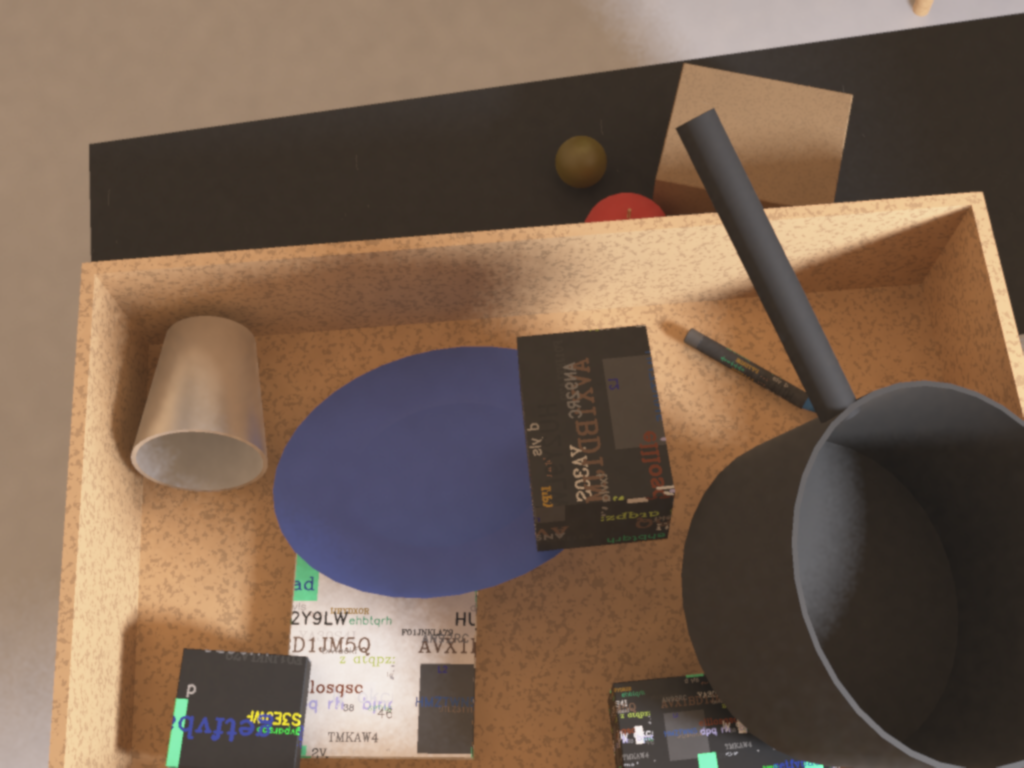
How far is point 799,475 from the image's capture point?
604mm

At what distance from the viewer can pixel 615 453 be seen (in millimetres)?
706

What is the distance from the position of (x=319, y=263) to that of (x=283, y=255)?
0.080 ft

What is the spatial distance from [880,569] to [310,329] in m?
0.44

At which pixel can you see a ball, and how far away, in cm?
[581, 161], 92.3 cm

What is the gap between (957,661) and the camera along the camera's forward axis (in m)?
0.74

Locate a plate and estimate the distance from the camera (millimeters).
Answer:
[414,478], 823 millimeters

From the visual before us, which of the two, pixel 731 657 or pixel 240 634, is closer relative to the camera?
pixel 731 657

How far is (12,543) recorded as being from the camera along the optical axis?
179.5cm

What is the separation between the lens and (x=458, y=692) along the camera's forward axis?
2.610ft

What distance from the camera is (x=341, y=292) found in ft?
2.81

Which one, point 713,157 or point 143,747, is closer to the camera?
point 713,157

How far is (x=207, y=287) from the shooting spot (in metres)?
0.84

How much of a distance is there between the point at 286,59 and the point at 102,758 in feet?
5.16

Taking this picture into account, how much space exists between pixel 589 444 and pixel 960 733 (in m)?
0.26

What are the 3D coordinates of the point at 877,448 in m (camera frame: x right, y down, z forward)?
(0.223, 0.039, 0.743)

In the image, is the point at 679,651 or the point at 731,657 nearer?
the point at 731,657

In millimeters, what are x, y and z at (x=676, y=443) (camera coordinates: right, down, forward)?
(118, 43, 873)

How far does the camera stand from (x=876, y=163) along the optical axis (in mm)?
957
